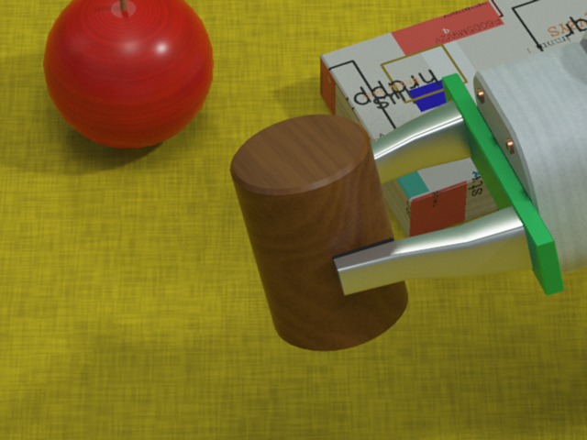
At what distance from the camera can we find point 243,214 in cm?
74.4

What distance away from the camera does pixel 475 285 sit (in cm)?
93.1

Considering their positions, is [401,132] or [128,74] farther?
[128,74]

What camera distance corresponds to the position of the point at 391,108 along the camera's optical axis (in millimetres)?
957

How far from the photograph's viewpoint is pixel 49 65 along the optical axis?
3.117 ft

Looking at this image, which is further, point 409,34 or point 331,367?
point 409,34

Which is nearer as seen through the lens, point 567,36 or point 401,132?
point 401,132

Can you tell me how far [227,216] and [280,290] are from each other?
0.208m

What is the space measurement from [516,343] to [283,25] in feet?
0.627

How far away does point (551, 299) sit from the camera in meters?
0.926

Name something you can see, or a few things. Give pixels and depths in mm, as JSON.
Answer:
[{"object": "cylinder", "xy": [312, 221], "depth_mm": 729}]

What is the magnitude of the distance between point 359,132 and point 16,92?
11.47 inches

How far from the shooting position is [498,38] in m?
0.981

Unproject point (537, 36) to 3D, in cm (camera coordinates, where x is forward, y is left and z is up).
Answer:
(98.2, -9.9, 7.5)

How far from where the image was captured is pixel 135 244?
37.25 inches

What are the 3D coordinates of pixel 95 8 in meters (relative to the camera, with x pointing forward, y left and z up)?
(0.943, 0.077, 0.083)

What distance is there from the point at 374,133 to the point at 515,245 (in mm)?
233

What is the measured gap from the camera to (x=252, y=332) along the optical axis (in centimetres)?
91.8
